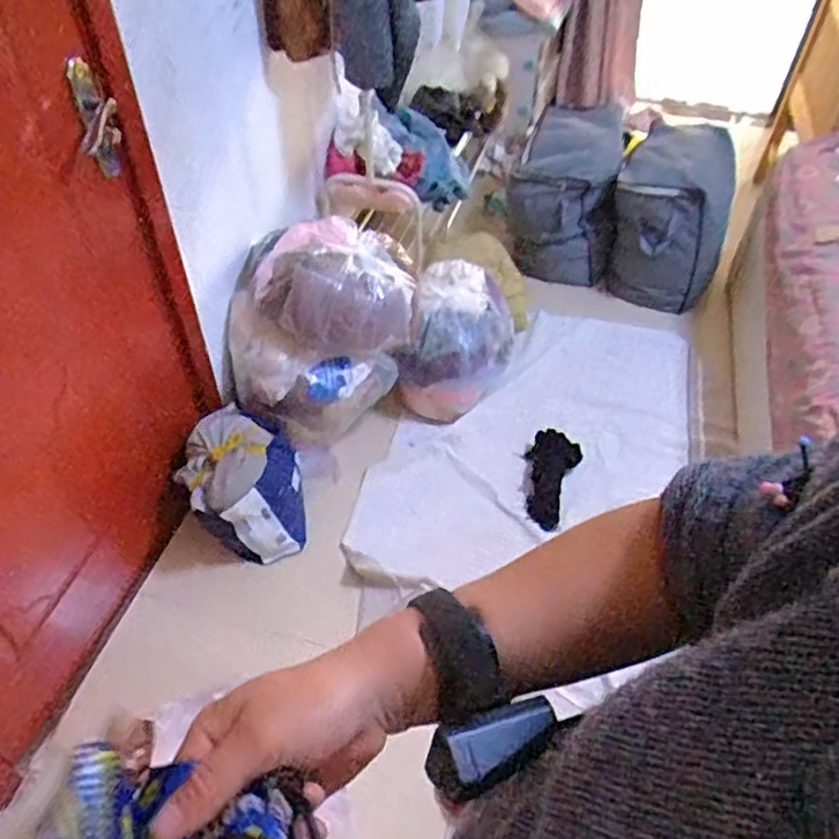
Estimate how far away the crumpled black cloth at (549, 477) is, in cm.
171.6
